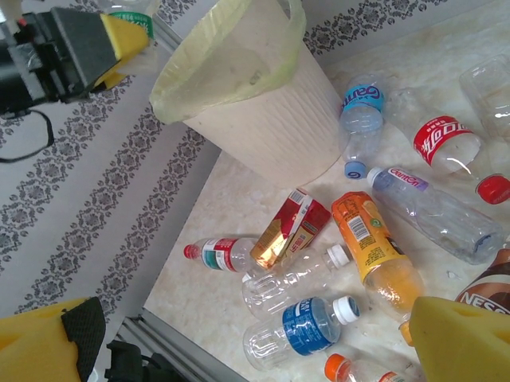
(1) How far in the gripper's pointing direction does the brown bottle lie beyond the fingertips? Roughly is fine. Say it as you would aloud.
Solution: One hundred forty-five millimetres.
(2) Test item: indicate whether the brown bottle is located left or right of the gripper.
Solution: Right.
